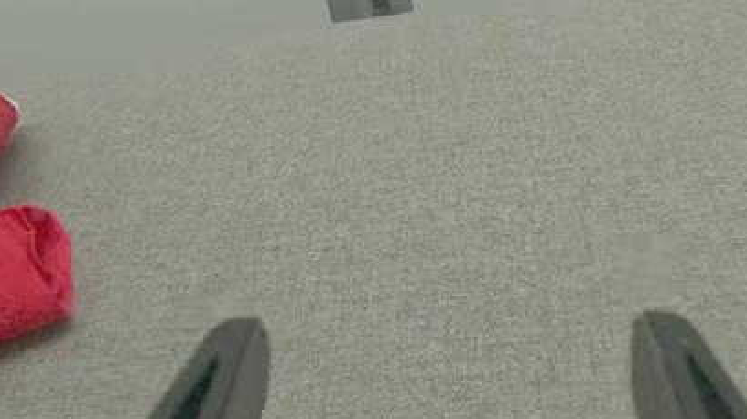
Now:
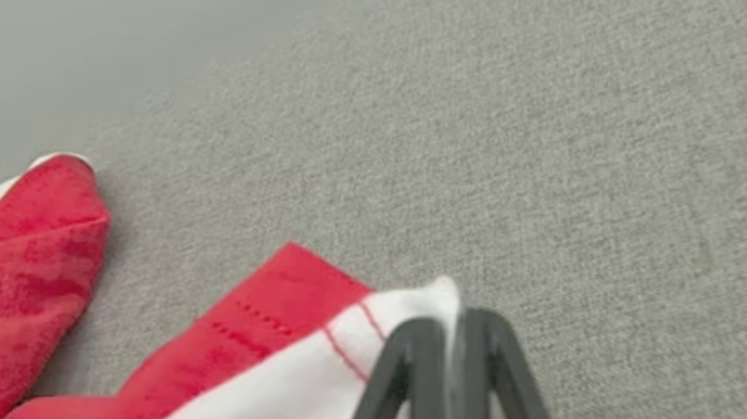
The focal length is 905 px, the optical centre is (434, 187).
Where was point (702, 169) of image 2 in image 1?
[590, 199]
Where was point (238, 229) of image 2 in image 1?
[183, 187]
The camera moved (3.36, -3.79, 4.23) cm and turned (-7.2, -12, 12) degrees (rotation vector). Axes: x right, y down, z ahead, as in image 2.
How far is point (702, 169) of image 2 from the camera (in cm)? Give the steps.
Match in image 1: (590, 199)
Lens distortion: small
Corrected for the turn = (590, 199) rotated by (7.2, 12, -12) degrees = (783, 27)
Shift in y = 27 - 169 = -142 px
Pixels from centre = 27 - 187 = -160 px
Depth = (focal length · move down - pixels from centre · move ahead) / shift = (905 · (-3.79) - (-160) · 4.23) / (-142) = (-3429.95 - (-676.8)) / (-142) = -2753.15 / (-142) = 19.4 cm
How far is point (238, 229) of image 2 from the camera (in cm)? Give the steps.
Match in image 1: (183, 187)
Lens distortion: small
Corrected for the turn = (183, 187) rotated by (7.2, 12, -12) degrees = (370, 106)
Shift in x = 370 - 238 = 132 px
Pixels from centre = 370 - 434 = -64 px
Depth = (focal length · move right - pixels from centre · move ahead) / shift = (905 · 3.36 - (-64) · 4.23) / 132 = (3040.8 - (-270.72)) / 132 = 3311.52 / 132 = 25.1 cm
